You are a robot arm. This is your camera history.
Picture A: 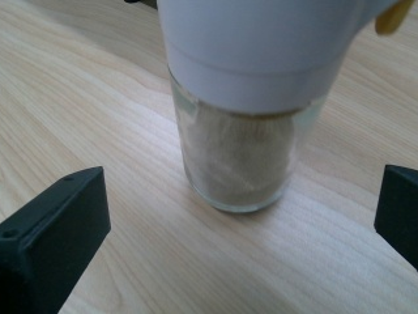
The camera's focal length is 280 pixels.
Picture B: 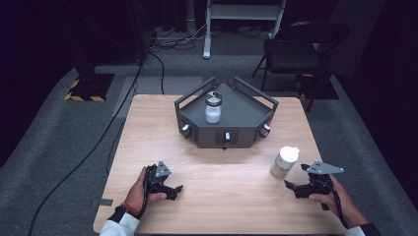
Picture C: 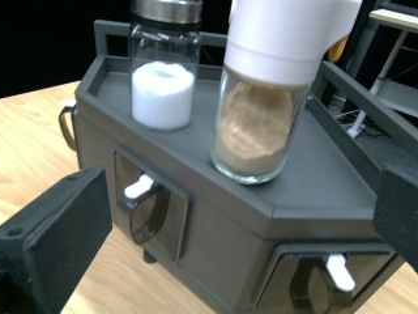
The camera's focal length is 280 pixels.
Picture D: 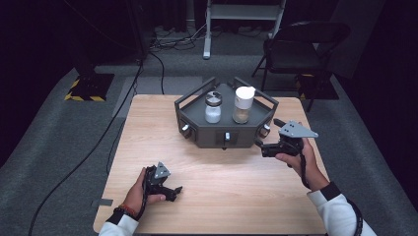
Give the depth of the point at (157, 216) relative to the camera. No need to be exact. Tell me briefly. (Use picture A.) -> Around 17 centimetres.
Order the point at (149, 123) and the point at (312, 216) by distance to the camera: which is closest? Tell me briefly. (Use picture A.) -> Closer: the point at (312, 216)
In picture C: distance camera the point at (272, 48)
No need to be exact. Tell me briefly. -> About 14 centimetres.
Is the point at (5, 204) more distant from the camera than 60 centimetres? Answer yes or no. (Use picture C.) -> No
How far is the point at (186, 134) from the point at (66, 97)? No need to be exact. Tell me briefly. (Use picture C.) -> The distance is about 30 centimetres.
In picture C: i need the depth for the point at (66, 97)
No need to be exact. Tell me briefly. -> Approximately 45 centimetres.
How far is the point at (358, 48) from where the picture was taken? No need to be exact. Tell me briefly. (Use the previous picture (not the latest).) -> Somewhere near 183 centimetres.
